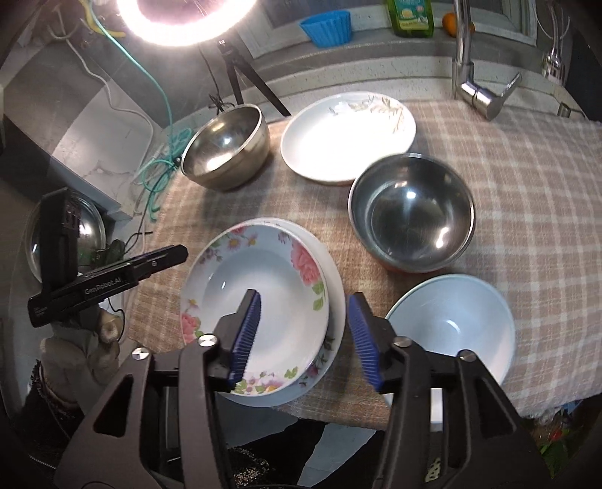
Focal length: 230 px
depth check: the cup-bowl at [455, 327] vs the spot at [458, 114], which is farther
spot at [458, 114]
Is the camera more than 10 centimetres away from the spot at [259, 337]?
yep
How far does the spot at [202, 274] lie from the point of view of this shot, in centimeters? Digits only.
26.5
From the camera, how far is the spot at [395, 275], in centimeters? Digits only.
20.9
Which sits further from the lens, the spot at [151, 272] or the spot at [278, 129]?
spot at [278, 129]
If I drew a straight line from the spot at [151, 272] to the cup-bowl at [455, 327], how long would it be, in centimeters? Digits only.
26.7
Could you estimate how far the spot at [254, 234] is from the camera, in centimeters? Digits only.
24.4
